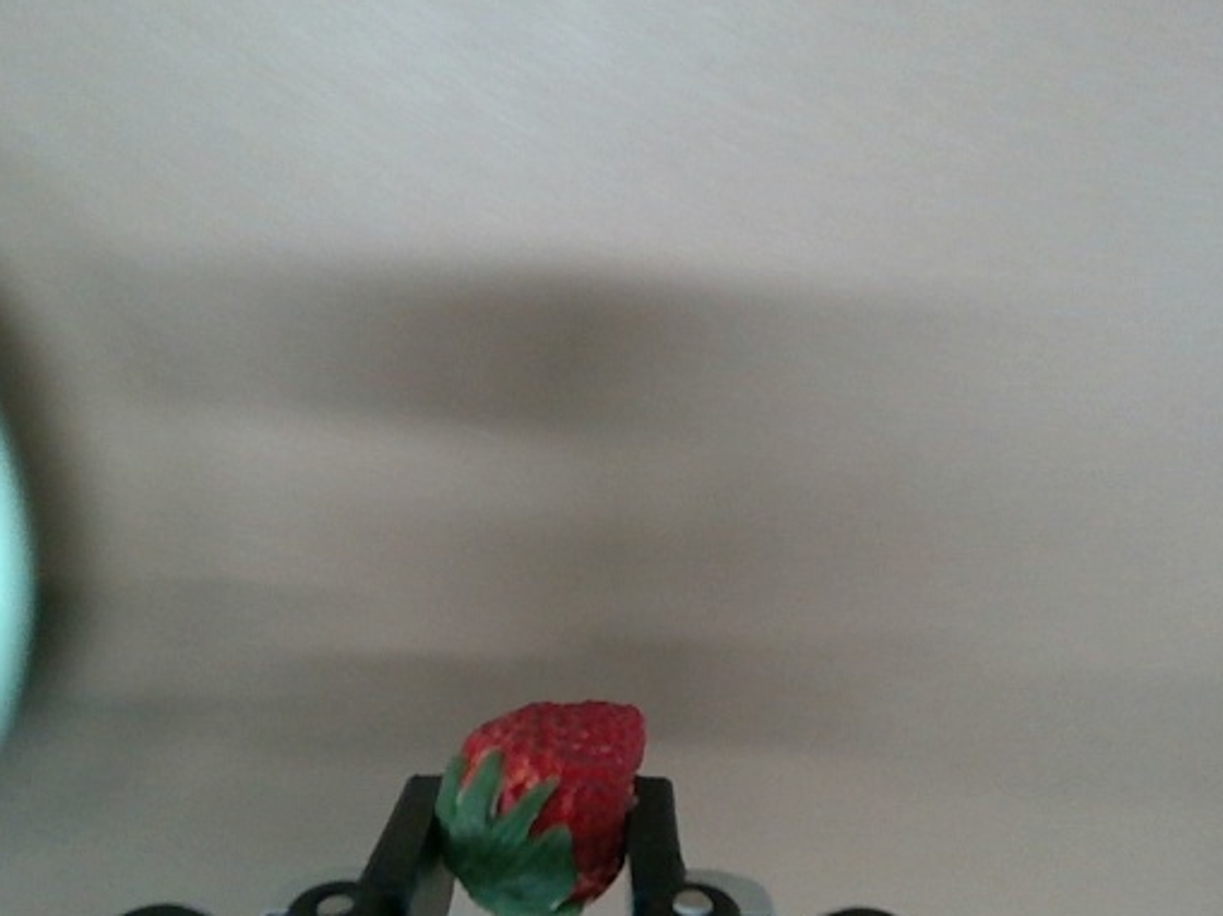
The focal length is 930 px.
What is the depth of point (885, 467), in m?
0.21
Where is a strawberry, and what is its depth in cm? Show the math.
Position in the image: (534, 799)
Edge pixels: (439, 789), (623, 825)
Size in the image = √((623 − 439)² + (825 − 789)²) = 187 px
Actual size ≈ 2.9 cm
Distance from the camera = focal length × actual size ÷ size in the image = 930 × 2.9 ÷ 187 = 14.4 cm
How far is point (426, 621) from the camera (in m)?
0.21
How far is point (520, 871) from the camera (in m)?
0.13
